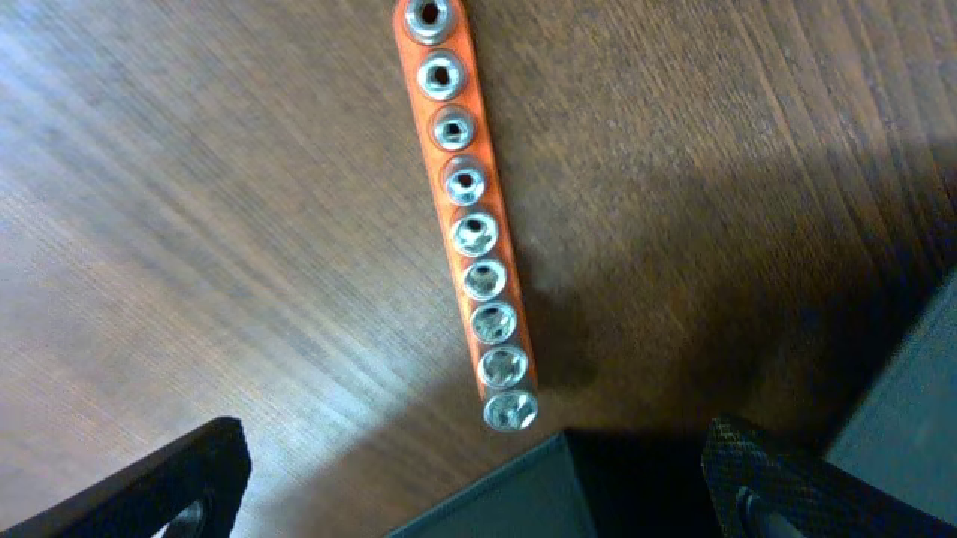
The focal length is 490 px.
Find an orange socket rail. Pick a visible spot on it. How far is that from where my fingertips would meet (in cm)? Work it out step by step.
Where the fingertips would meet: at (474, 442), depth ≈ 9.5 cm
Orange socket rail: at (429, 23), depth ≈ 11.2 cm
Ahead = object depth − fingertip depth = 11.2 − 9.5 = 1.7 cm
Right of the fingertips ≈ -1.1 cm
Down from the fingertips ≈ -9.1 cm
Total distance = √(ahead² + right² + down²) = √(1.7² + (-1.1)² + (-9.1)²) = 9.3 cm
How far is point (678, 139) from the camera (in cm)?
13.4
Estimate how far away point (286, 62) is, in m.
0.12
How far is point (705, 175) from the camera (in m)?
0.14
